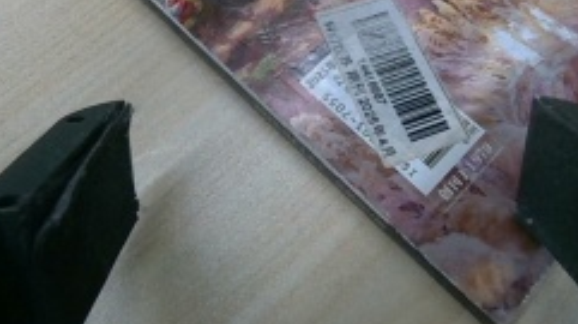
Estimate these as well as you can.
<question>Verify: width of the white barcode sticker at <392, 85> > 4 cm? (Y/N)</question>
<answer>N.</answer>
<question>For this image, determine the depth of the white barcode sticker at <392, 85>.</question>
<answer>About 11.5 cm.</answer>
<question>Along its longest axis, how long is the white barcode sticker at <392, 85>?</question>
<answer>About 3.9 cm.</answer>
